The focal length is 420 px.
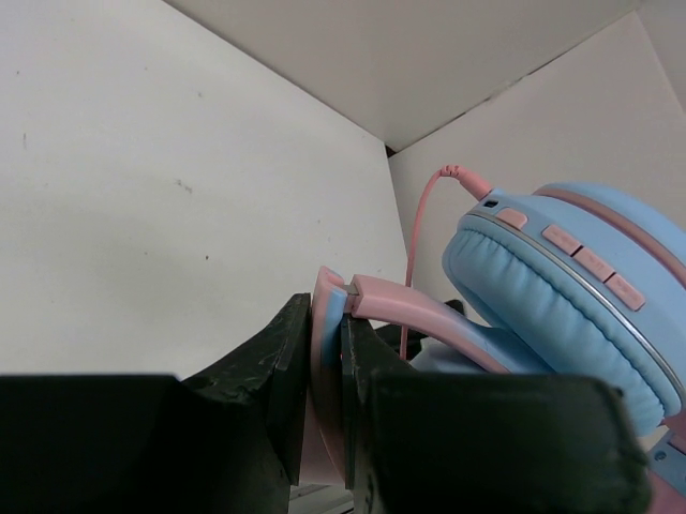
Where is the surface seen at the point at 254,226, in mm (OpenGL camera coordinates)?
(-132, 51, -627)

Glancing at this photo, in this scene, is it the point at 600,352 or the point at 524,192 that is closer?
the point at 600,352

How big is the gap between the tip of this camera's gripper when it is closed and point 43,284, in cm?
36.9

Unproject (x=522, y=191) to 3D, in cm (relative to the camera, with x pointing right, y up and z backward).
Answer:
(37.1, 14.4, -86.6)

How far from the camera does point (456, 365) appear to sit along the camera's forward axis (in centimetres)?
12.6

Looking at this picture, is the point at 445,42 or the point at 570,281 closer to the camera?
the point at 570,281

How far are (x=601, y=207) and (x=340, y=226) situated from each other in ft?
2.254

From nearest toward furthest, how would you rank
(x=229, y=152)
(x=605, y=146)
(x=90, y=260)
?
(x=90, y=260), (x=229, y=152), (x=605, y=146)

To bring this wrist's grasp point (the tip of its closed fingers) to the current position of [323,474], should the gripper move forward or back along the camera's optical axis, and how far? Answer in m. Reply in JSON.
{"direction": "back", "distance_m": 0.025}

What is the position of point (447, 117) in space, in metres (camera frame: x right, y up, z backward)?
(0.248, 0.342, -0.998)

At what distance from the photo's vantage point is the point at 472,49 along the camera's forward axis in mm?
803

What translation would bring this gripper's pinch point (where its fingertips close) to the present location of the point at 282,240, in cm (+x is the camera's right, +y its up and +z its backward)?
(-8.9, 4.9, -51.5)

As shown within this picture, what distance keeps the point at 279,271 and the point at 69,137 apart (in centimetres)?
31.1

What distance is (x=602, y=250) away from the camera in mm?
109

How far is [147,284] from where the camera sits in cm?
47.2

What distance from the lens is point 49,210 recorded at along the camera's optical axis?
418mm

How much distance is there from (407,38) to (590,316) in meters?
0.779

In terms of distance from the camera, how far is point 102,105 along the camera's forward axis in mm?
498

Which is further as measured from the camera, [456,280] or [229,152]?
[229,152]

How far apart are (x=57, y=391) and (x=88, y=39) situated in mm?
627

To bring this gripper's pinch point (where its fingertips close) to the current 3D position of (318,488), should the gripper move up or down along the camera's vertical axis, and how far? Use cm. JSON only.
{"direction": "down", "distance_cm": 28.9}

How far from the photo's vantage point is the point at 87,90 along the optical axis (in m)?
0.490

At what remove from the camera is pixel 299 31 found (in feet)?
2.362

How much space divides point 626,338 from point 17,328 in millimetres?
446

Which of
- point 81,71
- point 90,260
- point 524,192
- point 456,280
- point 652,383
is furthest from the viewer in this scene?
point 524,192

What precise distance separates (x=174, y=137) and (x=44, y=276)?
0.254 metres

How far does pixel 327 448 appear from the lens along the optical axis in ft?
0.385
